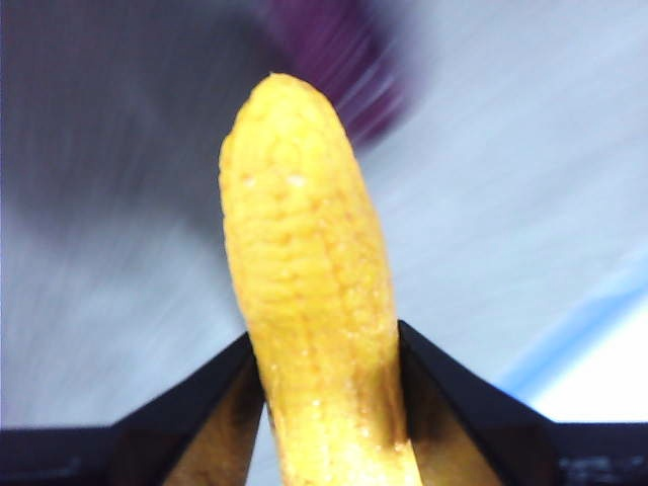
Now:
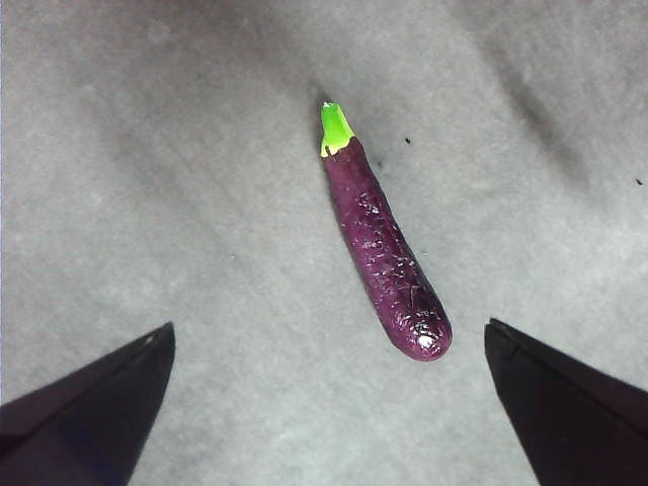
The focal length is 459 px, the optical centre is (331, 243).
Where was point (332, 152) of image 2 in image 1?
out of view
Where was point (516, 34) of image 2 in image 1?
out of view
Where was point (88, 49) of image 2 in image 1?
out of view
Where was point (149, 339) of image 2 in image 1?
on the gripper
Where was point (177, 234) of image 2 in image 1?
out of view
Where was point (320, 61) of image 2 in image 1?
out of view
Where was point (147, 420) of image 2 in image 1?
on the gripper
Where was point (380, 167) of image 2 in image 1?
out of view
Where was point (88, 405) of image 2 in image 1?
on the gripper
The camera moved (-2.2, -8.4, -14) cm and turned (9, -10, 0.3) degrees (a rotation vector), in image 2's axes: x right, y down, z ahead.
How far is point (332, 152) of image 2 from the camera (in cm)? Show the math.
In image 1: out of view, so can't triangulate
Depth: about 28.4 cm
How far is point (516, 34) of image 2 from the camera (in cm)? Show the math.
In image 1: out of view, so can't triangulate
Depth: about 31.3 cm
